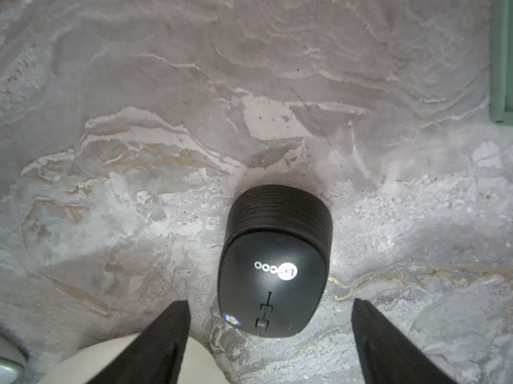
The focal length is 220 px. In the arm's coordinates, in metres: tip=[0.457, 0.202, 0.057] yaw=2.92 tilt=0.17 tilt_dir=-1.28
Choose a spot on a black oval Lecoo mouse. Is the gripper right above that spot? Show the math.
Black oval Lecoo mouse: at (273, 266)
Going straight down, the gripper lands at: (276, 289)
Offset right in the image ~ -0.002 m
Offset up in the image ~ 0.014 m
Image right, in the arm's axes = (cos(yaw), sin(yaw)) = (cos(2.92), sin(2.92)) = (-0.976, 0.220)
Image up, in the arm's axes = (-sin(yaw), cos(yaw)) = (-0.220, -0.976)
Move = offset right * image right + offset up * image up = -0.002 * (-0.976, 0.220) + 0.014 * (-0.220, -0.976) = (-0.001, -0.014) m
Target = tip + move = (0.457, 0.202) + (-0.001, -0.014) = (0.456, 0.188) m
Length of the move = sqrt((-0.001)**2 + (-0.014)**2) = 0.014 m
Lined up (within 0.02 m)? 0.014 < 0.02, so yes
